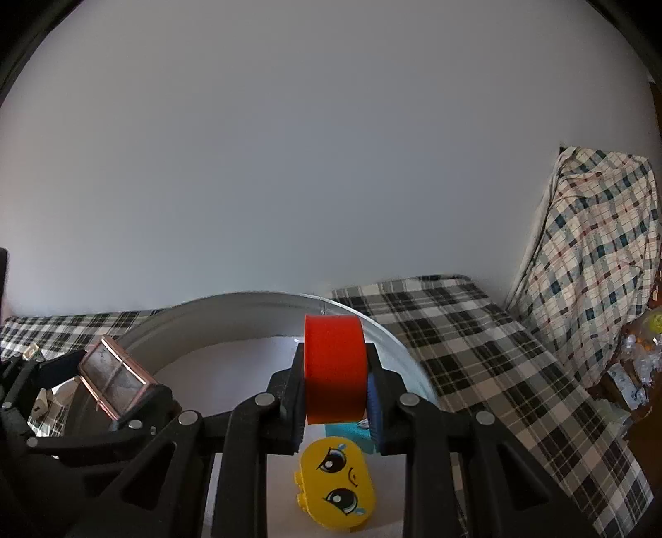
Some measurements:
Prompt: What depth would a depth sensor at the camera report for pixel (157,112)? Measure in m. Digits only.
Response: 0.204

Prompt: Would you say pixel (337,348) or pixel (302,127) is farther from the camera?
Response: pixel (302,127)

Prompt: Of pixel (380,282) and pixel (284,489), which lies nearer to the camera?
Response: pixel (284,489)

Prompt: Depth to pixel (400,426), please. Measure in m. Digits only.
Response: 0.071

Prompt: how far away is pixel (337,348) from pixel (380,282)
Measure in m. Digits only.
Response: 0.293

